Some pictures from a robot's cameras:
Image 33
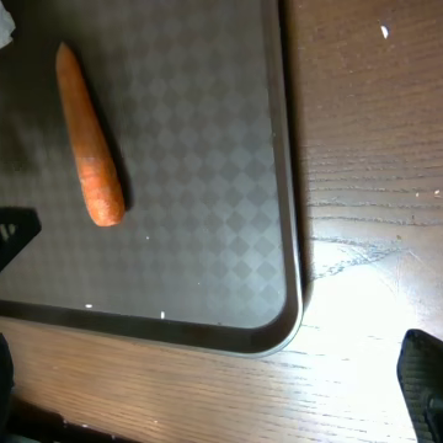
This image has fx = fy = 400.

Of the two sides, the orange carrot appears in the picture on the left.
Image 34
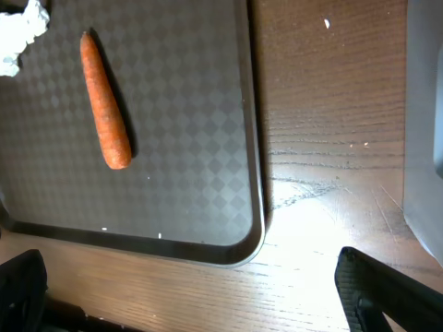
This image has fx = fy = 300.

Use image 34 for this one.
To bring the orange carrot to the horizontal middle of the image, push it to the right.
